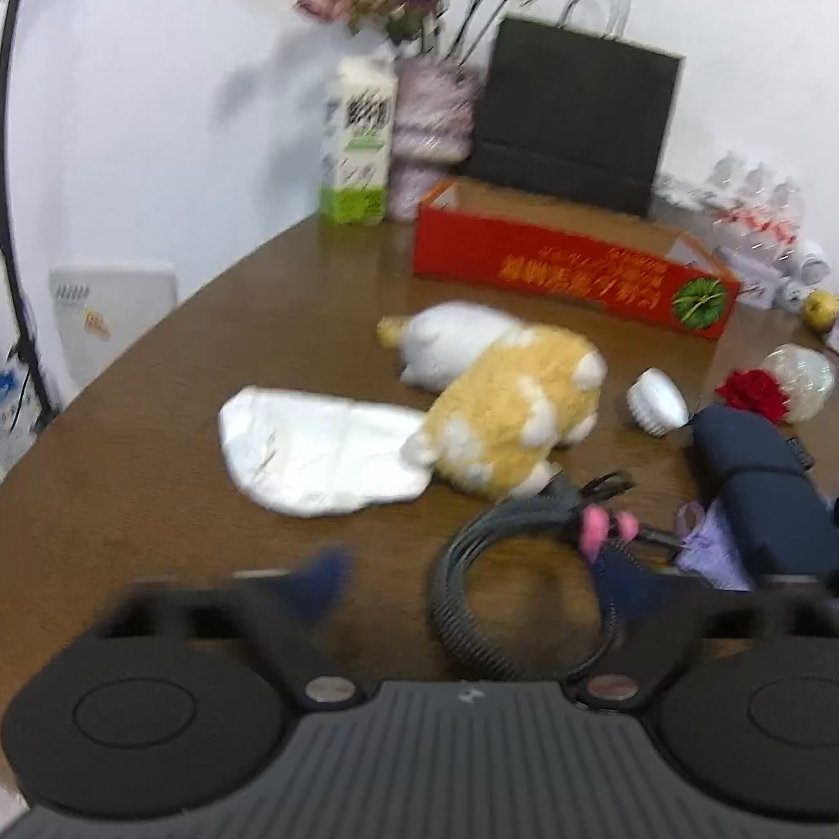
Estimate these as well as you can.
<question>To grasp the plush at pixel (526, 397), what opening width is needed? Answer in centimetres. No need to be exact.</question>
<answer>Approx. 5 cm</answer>
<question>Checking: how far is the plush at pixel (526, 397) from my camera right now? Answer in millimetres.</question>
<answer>Approx. 198 mm</answer>
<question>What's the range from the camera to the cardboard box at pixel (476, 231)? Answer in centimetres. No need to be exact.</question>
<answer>Approx. 41 cm</answer>
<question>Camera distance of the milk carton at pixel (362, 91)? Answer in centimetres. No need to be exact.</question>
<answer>Approx. 48 cm</answer>
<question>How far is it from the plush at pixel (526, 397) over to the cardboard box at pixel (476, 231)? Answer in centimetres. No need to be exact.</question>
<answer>Approx. 27 cm</answer>
